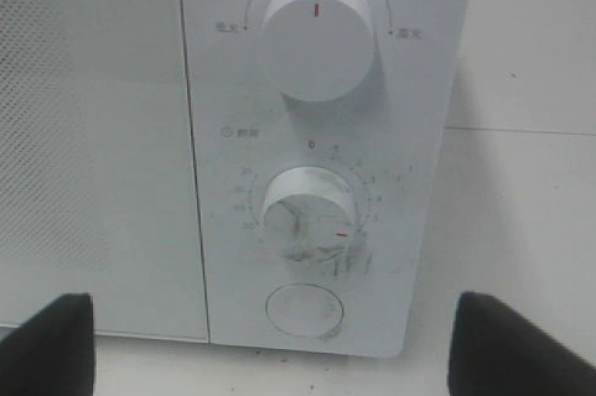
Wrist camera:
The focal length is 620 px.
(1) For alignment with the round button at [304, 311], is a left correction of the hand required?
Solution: no
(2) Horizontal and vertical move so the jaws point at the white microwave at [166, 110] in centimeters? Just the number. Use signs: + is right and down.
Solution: -3.8, -1.3
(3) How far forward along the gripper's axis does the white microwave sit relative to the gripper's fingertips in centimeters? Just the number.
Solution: 12.5
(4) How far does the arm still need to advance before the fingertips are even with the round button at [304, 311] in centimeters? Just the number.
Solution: 14.3
